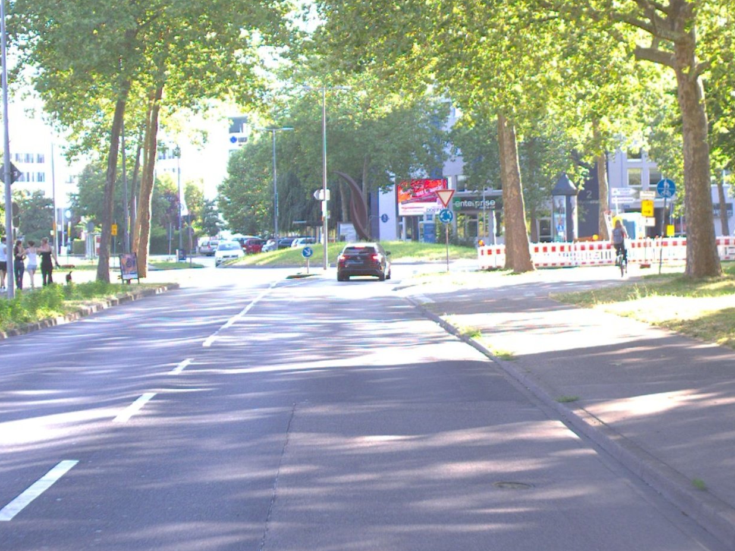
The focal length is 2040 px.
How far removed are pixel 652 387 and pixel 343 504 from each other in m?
8.52

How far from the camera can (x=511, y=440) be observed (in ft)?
51.4

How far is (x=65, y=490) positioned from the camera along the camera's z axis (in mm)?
11890

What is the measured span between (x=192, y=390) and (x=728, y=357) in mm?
7117

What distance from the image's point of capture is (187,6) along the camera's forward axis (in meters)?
66.3

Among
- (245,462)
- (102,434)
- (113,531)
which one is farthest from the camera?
(102,434)

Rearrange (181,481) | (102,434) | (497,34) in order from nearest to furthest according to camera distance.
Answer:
(181,481) → (102,434) → (497,34)

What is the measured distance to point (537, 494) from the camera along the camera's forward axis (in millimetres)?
12312

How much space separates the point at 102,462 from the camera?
1364 cm

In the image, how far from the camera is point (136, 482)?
12.6 meters

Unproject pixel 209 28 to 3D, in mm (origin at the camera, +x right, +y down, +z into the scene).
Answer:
(-4885, -7595, 62885)

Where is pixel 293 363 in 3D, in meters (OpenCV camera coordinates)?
(-0.91, 1.07, 25.03)

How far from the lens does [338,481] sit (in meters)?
12.7

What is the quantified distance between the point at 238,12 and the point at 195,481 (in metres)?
49.8

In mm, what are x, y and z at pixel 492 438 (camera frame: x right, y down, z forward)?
(972, 1258, 15799)

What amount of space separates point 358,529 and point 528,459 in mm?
3878

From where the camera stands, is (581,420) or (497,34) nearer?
(581,420)

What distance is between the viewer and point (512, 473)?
13.4 metres

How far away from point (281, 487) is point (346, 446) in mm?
2546

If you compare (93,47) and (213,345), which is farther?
(93,47)

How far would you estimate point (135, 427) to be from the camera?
636 inches

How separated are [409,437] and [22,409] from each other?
14.1 feet

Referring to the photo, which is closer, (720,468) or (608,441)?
(720,468)
